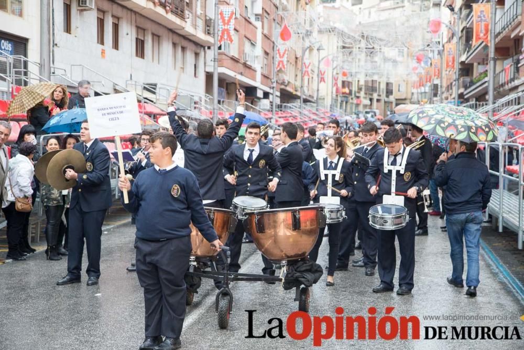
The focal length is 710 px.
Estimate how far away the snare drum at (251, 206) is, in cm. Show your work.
Edges: (231, 208), (267, 208)
Physical size ≈ 38.7 cm
Size in the image = 267 - 231 = 36 px
Depth = focal length · physical size / size in the image = 710 · 38.7 / 36 = 763.3 cm
